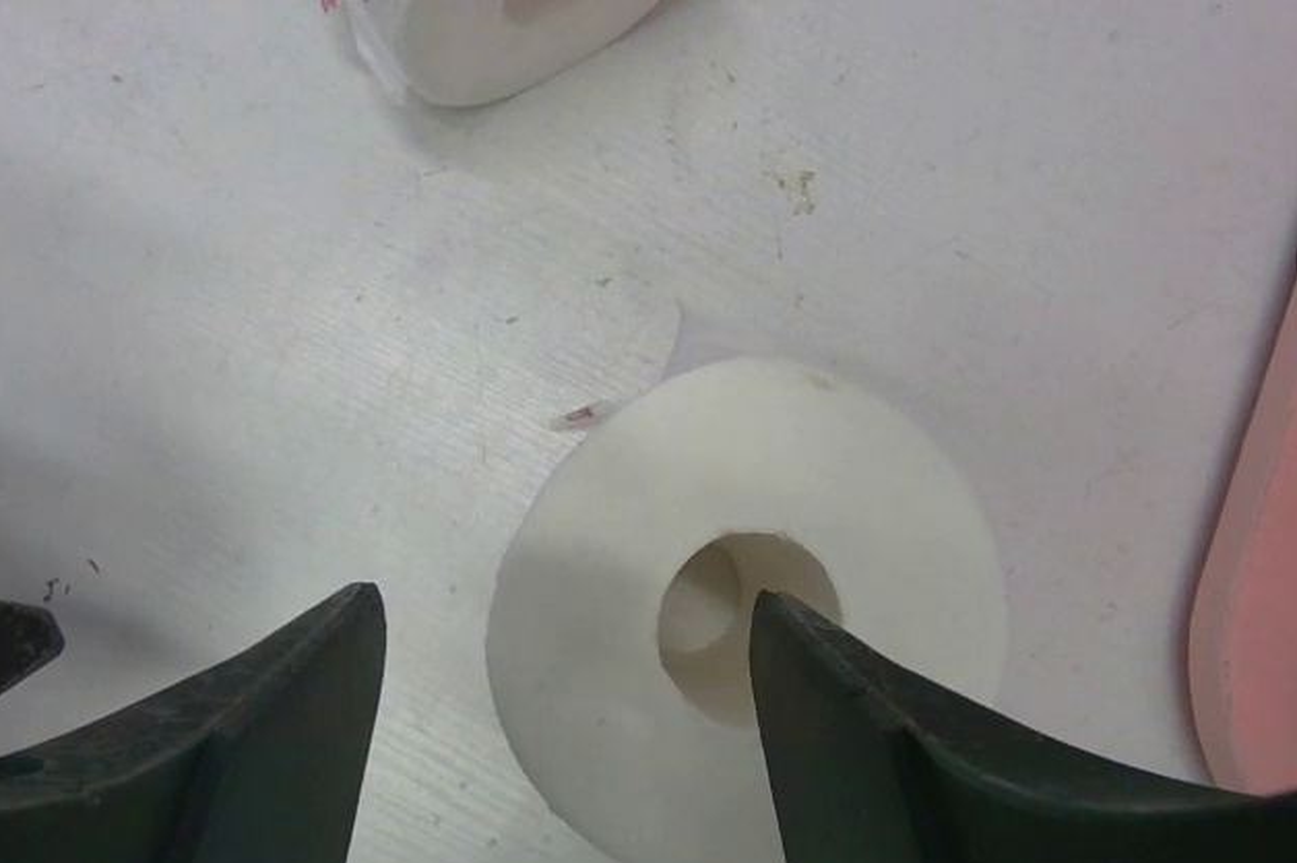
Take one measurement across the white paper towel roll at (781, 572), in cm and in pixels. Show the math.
Physical span ≈ 10.8 cm
Edges: (539, 787), (931, 441)
Span in the image = sqrt((931 - 539)^2 + (787 - 441)^2) = 523 px
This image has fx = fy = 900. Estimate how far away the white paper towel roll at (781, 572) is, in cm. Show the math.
Distance from the camera = focal length * physical span / span in the image = 900 * 10.8 / 523 = 18.6 cm
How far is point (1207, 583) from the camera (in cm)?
28.5
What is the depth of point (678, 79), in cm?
30.9
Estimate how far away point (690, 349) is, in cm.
30.3
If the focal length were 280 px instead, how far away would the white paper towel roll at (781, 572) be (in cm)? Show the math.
Distance from the camera = focal length * physical span / span in the image = 280 * 10.8 / 523 = 5.8 cm
